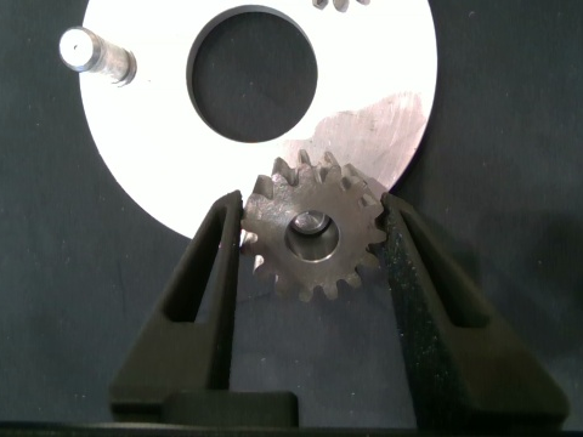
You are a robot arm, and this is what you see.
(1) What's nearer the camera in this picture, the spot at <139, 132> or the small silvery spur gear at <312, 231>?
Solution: Should be the small silvery spur gear at <312, 231>.
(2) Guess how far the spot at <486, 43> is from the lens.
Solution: Its depth is about 15.1 cm.
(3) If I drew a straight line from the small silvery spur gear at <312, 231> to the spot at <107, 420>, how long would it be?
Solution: approx 14.7 cm
